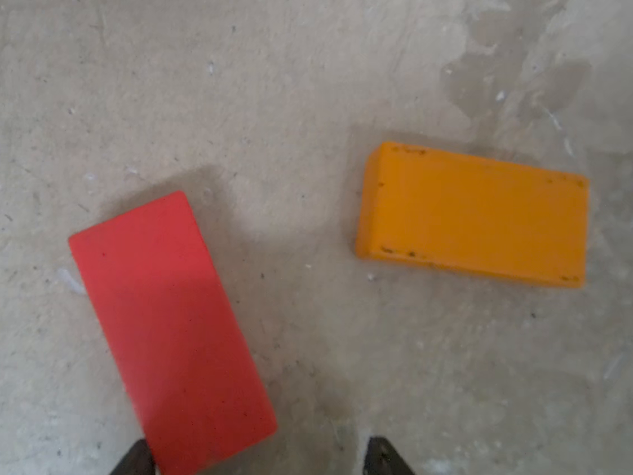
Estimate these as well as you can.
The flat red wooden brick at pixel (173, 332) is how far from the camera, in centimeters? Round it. 8 centimeters
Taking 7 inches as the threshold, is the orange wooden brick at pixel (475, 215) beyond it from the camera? nope
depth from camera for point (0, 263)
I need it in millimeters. 91 millimeters
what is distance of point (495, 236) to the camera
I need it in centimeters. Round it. 11 centimeters
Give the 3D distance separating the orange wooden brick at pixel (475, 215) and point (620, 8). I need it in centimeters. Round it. 9 centimeters
